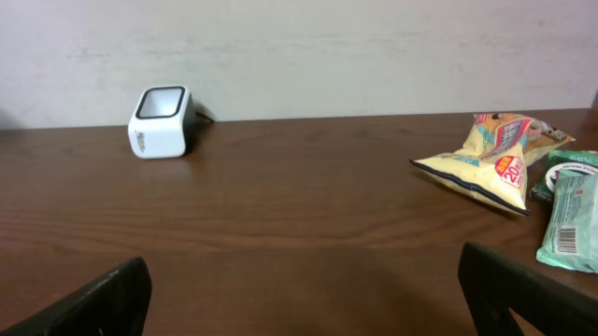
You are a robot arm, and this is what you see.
Should the hand be moved left or right to match up with the snack bag seen at (567, 251)?
right
Before grasping the yellow chip bag seen at (482, 171), should you move the gripper right? Answer yes or no.
Yes.
Tell me how much farther the gripper must advance to line up with the yellow chip bag seen at (482, 171). (Unit: m) Leave out the unit.
0.236
